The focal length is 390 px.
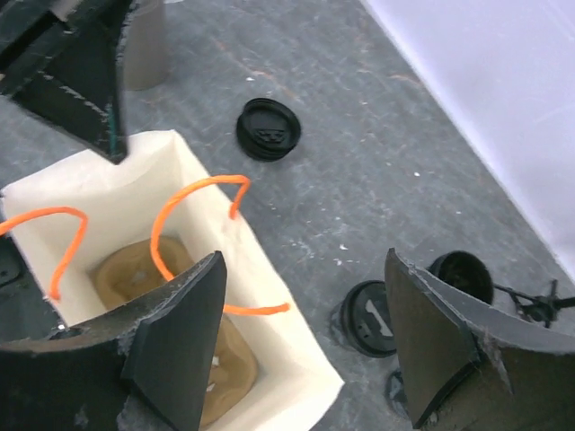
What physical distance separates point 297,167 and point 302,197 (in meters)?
0.052

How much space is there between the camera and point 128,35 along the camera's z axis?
19.53 inches

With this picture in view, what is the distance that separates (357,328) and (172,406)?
0.366m

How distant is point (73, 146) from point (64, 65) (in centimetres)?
36.4

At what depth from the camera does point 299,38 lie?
0.707m

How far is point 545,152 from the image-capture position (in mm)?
638

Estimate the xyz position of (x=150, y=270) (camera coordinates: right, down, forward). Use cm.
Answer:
(-16.1, 6.5, 46.8)

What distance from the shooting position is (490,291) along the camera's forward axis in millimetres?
488

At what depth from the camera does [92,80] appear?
22.4cm

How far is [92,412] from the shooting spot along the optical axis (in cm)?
6.2

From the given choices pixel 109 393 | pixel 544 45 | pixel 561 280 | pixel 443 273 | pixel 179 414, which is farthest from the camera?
pixel 561 280

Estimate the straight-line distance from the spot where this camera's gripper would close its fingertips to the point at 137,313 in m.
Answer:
0.073

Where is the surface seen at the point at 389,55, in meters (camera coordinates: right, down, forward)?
(0.201, -0.316, 0.752)

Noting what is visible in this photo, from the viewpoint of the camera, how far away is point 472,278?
0.516 m

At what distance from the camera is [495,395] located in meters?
0.059

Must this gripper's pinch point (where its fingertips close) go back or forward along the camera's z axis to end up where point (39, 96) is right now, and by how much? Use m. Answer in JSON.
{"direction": "forward", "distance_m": 0.064}

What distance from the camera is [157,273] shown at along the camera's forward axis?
47.5cm

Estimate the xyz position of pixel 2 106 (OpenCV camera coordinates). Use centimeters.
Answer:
(-37.5, -14.4, 53.0)

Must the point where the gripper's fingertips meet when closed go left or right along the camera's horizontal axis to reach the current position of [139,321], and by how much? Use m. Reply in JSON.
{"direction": "left", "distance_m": 0.038}

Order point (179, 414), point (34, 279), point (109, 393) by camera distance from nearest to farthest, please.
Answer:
point (109, 393) → point (179, 414) → point (34, 279)

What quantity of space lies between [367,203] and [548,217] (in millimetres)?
357

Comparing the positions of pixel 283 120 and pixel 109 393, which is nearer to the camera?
pixel 109 393

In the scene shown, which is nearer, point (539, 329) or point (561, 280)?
point (539, 329)

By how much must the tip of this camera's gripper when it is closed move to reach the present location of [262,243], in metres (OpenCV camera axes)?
(-0.041, 0.023, 0.403)

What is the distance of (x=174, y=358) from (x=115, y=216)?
0.280m

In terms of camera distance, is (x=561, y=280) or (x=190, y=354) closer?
(x=190, y=354)

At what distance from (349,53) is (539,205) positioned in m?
0.453
